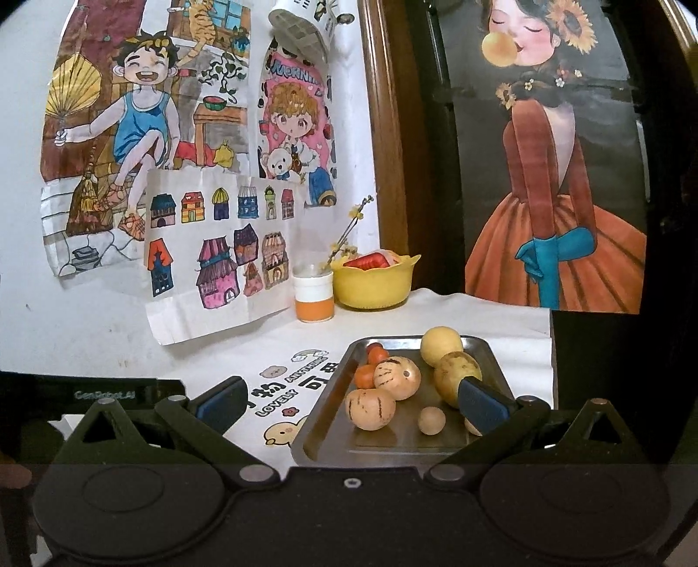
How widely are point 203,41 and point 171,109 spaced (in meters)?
0.159

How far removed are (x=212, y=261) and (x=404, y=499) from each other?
50.4cm

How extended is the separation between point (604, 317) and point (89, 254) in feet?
3.954

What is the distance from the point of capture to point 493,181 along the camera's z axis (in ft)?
2.795

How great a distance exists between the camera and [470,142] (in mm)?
849

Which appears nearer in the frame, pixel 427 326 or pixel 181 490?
pixel 181 490

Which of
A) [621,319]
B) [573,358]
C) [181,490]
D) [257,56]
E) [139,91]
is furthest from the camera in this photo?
[573,358]

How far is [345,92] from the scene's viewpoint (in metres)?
0.767

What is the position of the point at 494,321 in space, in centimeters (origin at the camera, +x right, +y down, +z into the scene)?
(27.0, 3.9, 57.7)

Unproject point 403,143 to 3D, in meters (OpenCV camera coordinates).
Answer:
(0.133, -0.406, 0.767)

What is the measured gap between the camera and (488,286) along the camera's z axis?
0.942m

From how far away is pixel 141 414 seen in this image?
7.4 centimetres

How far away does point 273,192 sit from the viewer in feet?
1.964

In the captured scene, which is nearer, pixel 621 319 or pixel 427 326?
pixel 427 326

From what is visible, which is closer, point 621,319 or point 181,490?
point 181,490

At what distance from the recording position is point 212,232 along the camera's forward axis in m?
0.475

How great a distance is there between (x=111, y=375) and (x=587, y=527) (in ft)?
1.619

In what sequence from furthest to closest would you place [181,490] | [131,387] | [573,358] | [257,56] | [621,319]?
[573,358] → [621,319] → [257,56] → [131,387] → [181,490]

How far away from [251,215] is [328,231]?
0.249 metres

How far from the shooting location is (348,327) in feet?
2.016

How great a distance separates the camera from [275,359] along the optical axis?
48.2 cm

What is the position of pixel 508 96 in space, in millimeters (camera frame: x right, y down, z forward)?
(465, -610, 750)

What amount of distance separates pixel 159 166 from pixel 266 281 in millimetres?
287
